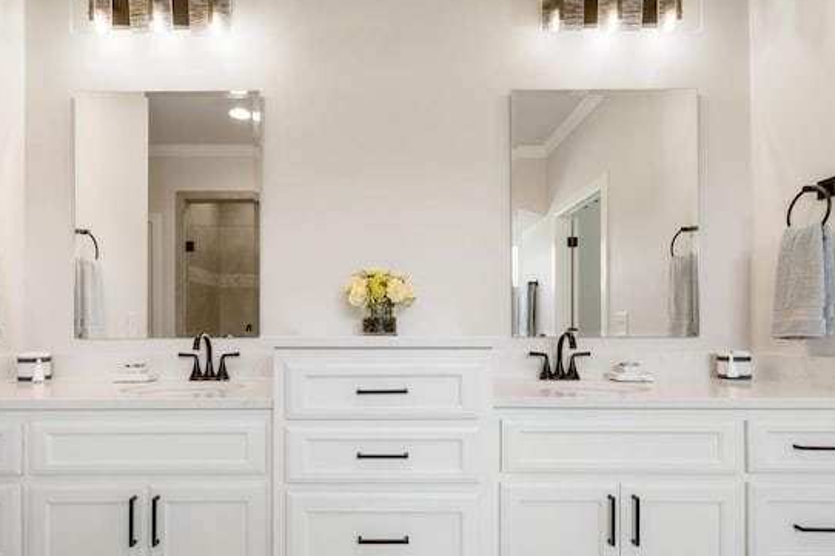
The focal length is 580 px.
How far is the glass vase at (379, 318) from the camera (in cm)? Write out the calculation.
Edge pixels: (362, 318), (396, 318)
Actual size ≈ 13.3 cm
Size in pixels = 396 − 362 = 34 px
Distance from the camera = focal length × actual size / size in pixels = 580 × 13.3 / 34 = 226.9 cm
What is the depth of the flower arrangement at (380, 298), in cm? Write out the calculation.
Edge pixels: (344, 295), (416, 295)
Actual size ≈ 27.8 cm
Size in pixels = 416 − 344 = 72 px
Distance from the camera = focal length × actual size / size in pixels = 580 × 27.8 / 72 = 223.9 cm
